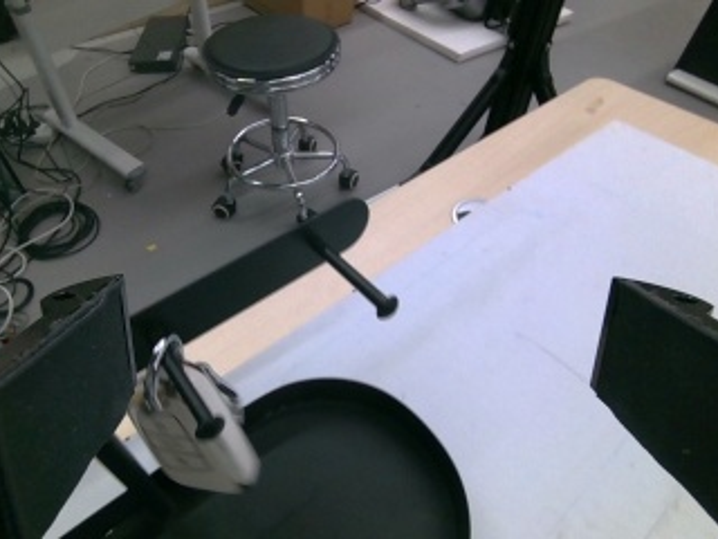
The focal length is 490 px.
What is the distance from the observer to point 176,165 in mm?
1527

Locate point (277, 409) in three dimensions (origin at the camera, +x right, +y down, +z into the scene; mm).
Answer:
(-55, 93, 319)

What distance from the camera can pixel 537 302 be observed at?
1.331ft

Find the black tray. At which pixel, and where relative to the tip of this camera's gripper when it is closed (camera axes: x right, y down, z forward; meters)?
(422, 472), offset (0.040, 0.119, 0.193)

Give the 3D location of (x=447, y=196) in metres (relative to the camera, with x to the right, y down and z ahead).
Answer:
(0.090, -0.075, 0.512)

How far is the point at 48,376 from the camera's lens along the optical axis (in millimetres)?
62

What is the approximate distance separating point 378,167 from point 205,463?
1448 millimetres

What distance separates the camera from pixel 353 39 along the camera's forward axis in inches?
85.20

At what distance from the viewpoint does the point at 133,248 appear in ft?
4.199

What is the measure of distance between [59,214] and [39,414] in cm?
152.7

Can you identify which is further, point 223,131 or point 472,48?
point 472,48

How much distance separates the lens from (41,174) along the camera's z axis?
4.746ft

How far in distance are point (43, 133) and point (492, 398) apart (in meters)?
1.778

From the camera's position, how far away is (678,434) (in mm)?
80

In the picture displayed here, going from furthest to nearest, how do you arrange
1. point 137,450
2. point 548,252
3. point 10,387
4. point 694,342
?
point 548,252 → point 137,450 → point 694,342 → point 10,387

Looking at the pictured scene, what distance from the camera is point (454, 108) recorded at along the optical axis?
5.938 feet

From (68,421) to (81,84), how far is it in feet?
7.235

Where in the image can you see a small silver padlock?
(196, 434)

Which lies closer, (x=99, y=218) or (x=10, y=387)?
(x=10, y=387)
